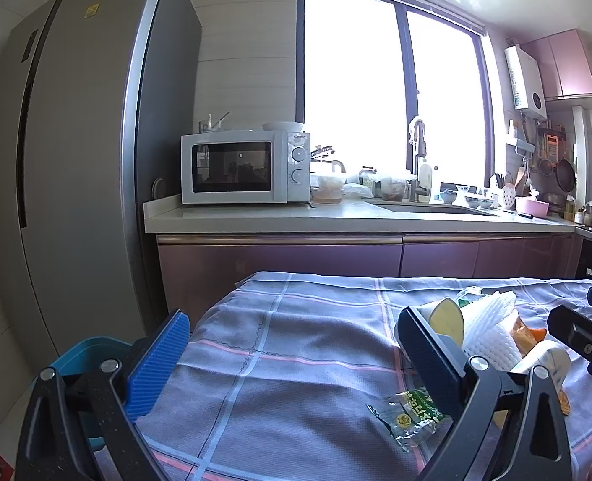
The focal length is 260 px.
[INFO] direct distance the worktop at [290, 369]–pixel [446, 265]: 722 mm
[INFO] pixel [234, 349] depth value: 276 mm
[INFO] pixel [176, 43] camera distance: 690 mm
